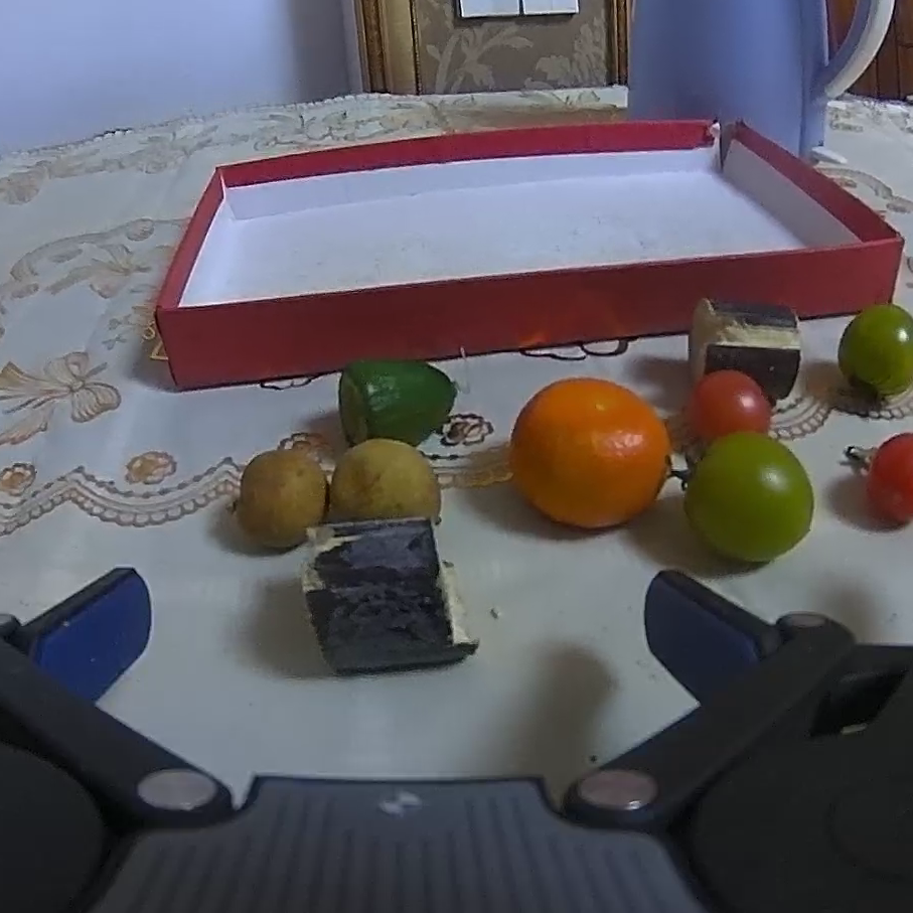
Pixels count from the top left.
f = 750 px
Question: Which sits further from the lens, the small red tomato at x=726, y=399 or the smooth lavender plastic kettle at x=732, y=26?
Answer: The smooth lavender plastic kettle is the more distant one.

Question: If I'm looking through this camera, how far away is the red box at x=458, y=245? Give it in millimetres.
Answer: Maybe 364 mm.

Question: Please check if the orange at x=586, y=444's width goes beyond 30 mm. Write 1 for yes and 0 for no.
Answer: 1

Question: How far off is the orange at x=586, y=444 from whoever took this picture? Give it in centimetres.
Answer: Looks like 19.1 cm.

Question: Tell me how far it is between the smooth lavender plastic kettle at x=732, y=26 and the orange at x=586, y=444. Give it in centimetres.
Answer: That's roughly 37.1 cm.

